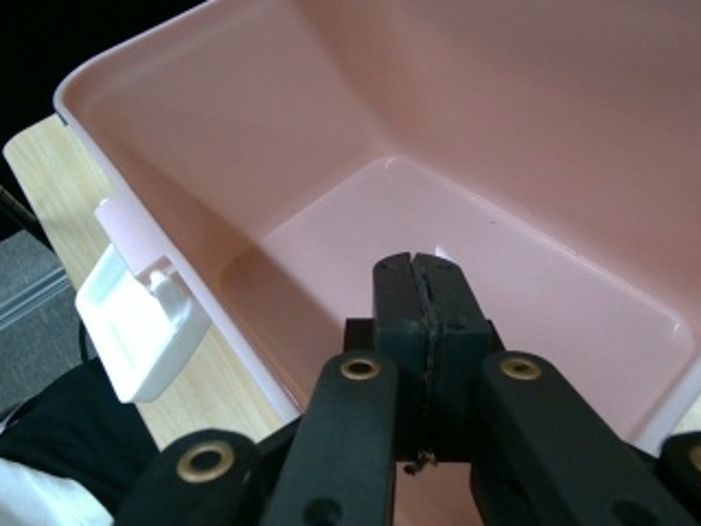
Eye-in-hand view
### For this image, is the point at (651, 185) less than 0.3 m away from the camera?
Yes

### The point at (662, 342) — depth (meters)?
Roughly 0.197 m

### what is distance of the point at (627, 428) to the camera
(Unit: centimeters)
Roughly 17.9 cm

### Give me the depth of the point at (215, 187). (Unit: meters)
Roughly 0.242 m

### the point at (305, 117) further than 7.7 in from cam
Yes

